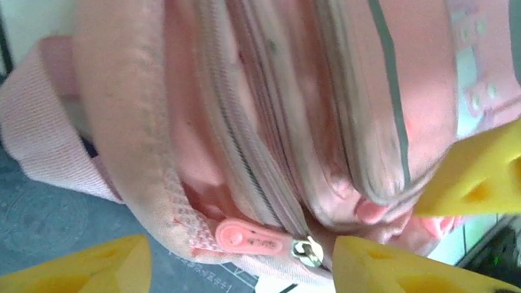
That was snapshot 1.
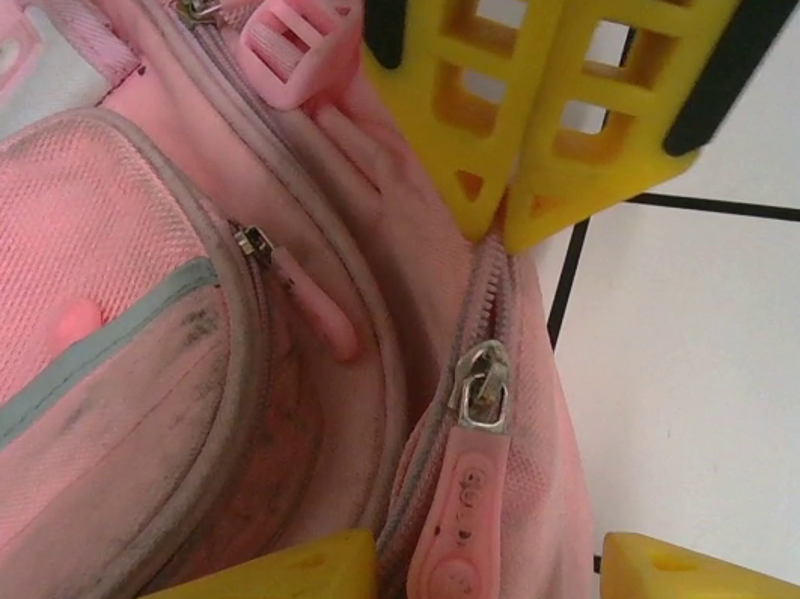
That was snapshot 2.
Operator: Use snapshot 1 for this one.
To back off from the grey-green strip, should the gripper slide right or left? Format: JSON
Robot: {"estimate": "left"}
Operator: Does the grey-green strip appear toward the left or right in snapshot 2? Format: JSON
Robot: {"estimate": "left"}
